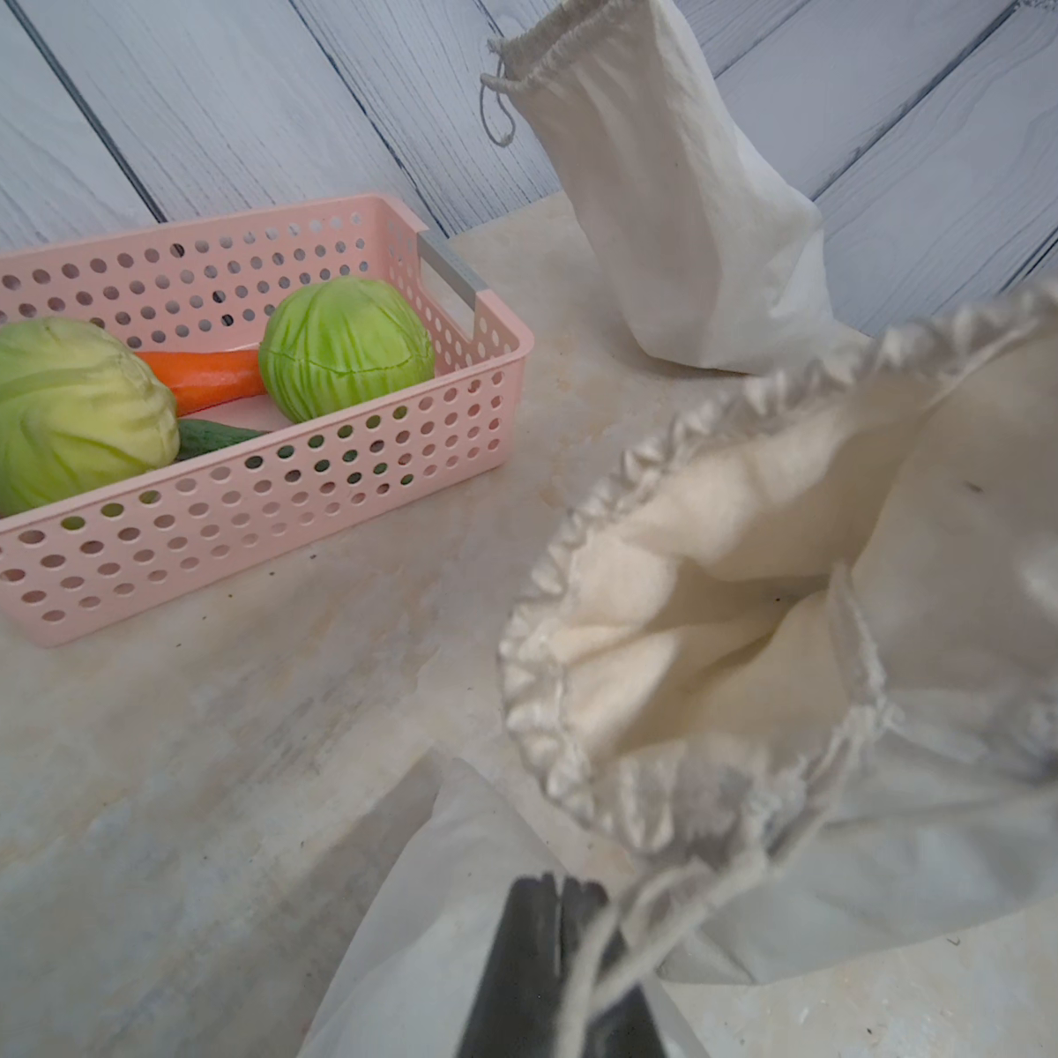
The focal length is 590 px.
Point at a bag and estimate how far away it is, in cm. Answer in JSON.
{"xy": [698, 226], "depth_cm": 34.6}
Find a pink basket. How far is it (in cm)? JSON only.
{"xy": [75, 563], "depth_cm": 24.9}
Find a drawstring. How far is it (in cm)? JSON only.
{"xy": [592, 994], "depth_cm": 6.8}
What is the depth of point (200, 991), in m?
0.210
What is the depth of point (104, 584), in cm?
26.4
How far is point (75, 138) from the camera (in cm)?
33.9
